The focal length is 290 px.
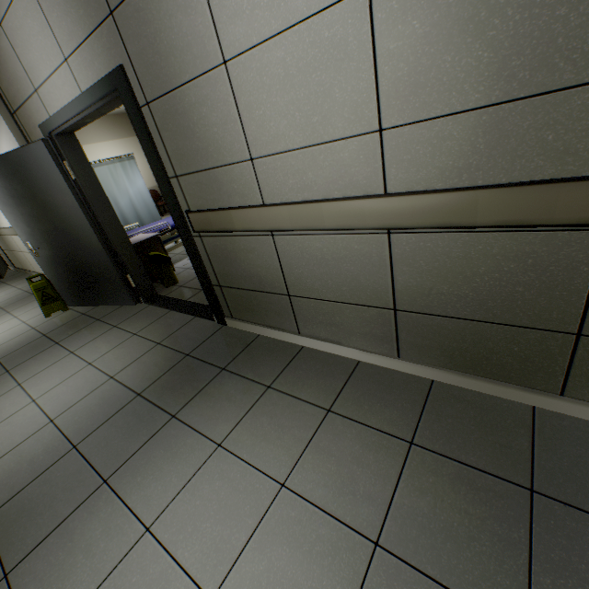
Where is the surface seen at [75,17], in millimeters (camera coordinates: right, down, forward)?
(-1500, -1898, 2021)

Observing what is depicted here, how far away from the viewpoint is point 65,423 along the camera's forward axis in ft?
7.53

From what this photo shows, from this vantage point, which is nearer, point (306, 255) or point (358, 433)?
point (358, 433)

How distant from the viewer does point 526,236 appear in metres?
1.23

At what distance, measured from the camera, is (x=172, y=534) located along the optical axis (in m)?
1.44

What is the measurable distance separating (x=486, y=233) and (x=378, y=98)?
754mm

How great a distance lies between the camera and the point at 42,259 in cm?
407

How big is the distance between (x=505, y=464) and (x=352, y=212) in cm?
142

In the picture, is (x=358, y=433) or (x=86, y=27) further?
(x=86, y=27)

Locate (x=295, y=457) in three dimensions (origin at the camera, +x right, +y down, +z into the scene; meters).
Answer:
(0.01, 0.91, 1.63)

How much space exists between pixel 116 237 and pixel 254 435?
3068 millimetres

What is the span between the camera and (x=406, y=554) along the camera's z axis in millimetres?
1180

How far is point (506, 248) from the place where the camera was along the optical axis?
1.29 metres

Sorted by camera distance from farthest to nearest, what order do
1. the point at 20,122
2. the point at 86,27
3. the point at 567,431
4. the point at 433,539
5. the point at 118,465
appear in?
the point at 20,122 → the point at 86,27 → the point at 118,465 → the point at 567,431 → the point at 433,539

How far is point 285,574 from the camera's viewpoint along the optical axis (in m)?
1.21

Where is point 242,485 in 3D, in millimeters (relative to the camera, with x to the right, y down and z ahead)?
(-277, 1016, 1567)

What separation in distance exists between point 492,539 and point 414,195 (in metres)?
1.45

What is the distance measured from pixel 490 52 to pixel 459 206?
52 cm

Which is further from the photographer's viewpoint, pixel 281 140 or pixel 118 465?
pixel 118 465

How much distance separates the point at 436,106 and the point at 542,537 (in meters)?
1.73

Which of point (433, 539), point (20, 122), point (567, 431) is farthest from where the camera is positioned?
point (20, 122)

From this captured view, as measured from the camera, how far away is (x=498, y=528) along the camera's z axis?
3.89ft

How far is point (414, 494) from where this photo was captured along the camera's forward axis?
135 centimetres
